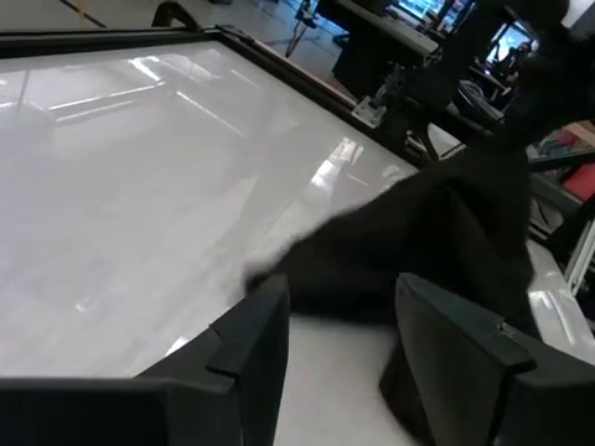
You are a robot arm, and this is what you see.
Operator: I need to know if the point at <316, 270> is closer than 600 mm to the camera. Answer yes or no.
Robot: yes
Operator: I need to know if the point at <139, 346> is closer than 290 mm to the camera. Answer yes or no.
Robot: yes
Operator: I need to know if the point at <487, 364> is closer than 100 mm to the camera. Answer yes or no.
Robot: yes
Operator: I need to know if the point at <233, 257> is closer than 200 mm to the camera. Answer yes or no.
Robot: no
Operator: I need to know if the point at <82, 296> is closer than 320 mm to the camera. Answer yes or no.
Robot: yes
